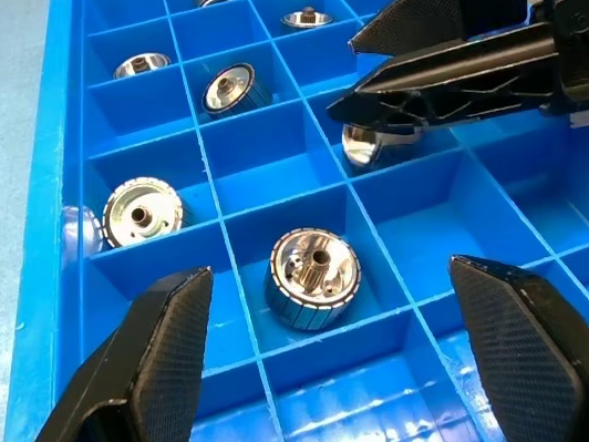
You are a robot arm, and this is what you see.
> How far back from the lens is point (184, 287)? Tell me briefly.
Point (184, 287) is at a depth of 85 mm.
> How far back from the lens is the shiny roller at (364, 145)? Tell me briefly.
The shiny roller at (364, 145) is at a depth of 203 mm.
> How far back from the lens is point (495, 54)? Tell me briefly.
Point (495, 54) is at a depth of 147 mm.
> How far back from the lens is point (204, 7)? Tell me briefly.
Point (204, 7) is at a depth of 253 mm.
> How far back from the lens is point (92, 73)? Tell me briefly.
Point (92, 73) is at a depth of 243 mm.
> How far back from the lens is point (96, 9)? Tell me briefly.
Point (96, 9) is at a depth of 283 mm.
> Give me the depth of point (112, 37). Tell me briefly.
Measured from the camera, point (112, 37) is 253 mm away.
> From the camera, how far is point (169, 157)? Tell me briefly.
Point (169, 157) sits 208 mm from the camera.
